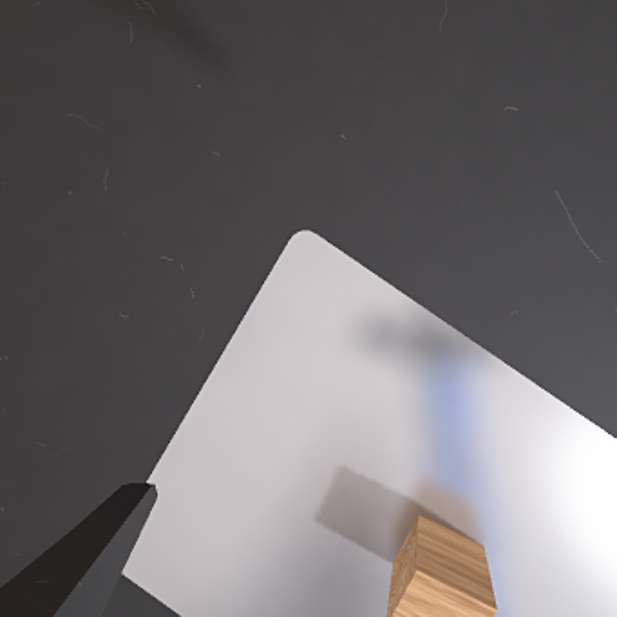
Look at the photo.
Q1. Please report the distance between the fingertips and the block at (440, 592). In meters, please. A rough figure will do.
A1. I estimate 0.15 m.

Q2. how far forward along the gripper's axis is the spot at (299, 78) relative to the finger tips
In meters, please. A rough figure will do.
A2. Estimated 0.20 m.

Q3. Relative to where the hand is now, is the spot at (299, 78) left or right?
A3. Left.

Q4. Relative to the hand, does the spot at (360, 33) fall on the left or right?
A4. Left.

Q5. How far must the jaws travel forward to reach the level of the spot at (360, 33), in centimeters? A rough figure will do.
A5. 21 cm ahead.

